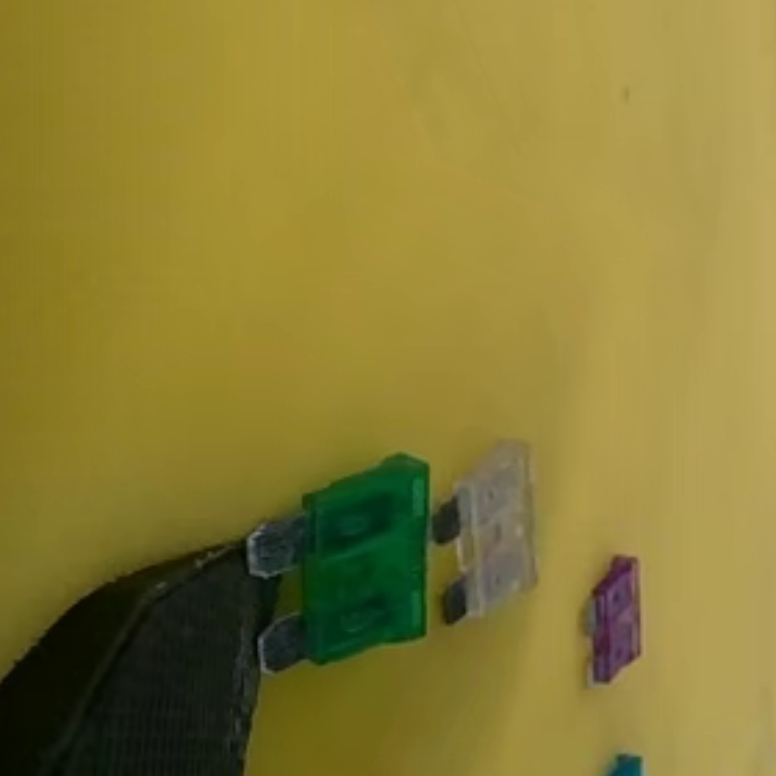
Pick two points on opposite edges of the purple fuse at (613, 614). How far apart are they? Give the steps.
Real size ≈ 2.2 cm
Edge pixels: (613, 558), (613, 680)
Apparent size = 680 - 558 = 122 px
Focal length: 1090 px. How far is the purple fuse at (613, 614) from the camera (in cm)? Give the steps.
Distance from the camera = focal length · real size / apparent size = 1090 · 2.2 / 122 = 19.7 cm
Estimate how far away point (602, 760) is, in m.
0.202
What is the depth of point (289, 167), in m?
0.100
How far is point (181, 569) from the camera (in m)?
0.080
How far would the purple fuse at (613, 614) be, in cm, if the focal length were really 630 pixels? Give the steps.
Distance from the camera = focal length · real size / apparent size = 630 · 2.2 / 122 = 11.4 cm
